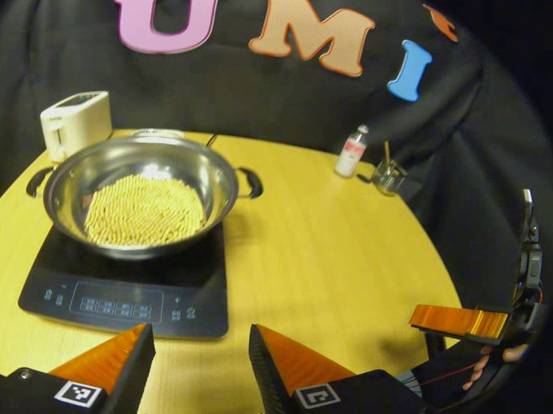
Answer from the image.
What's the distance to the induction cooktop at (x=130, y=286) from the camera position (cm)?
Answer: 23.2 cm
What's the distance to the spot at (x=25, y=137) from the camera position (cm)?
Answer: 47.5 cm
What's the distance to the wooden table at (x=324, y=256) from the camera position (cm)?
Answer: 41.9 cm
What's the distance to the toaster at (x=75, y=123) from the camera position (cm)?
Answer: 34.5 cm
